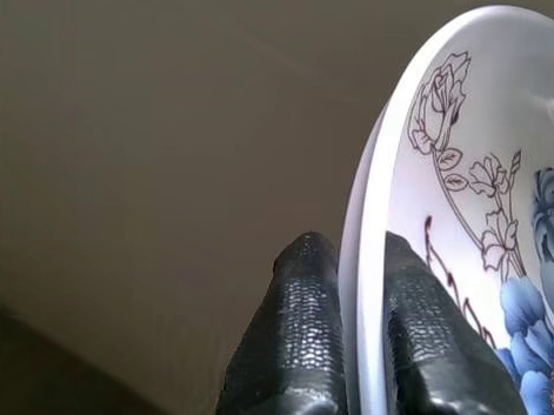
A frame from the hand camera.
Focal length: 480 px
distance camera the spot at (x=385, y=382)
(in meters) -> About 0.065m from the camera.
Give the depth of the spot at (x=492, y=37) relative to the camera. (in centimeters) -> It's 12.6cm away.
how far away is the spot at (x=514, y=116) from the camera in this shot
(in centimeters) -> 14.5cm.
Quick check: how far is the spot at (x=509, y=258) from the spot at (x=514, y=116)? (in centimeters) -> About 4.4cm, straight-line.
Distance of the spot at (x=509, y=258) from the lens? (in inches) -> Roughly 5.7in from the viewpoint.
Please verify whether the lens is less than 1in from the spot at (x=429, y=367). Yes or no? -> no
